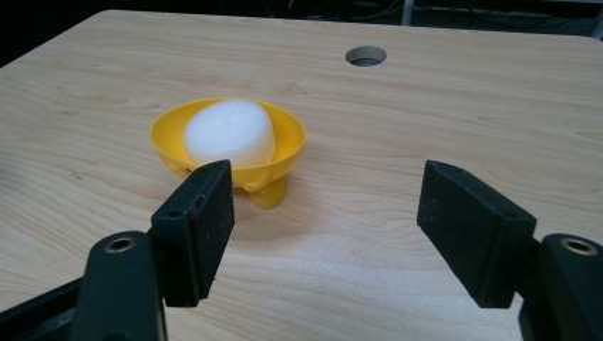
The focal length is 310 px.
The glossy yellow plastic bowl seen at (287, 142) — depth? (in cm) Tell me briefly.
Approximately 23 cm.
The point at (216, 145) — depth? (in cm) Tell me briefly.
Approximately 21 cm.
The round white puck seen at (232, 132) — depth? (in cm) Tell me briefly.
Approximately 21 cm.
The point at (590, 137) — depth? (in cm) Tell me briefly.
Approximately 26 cm.
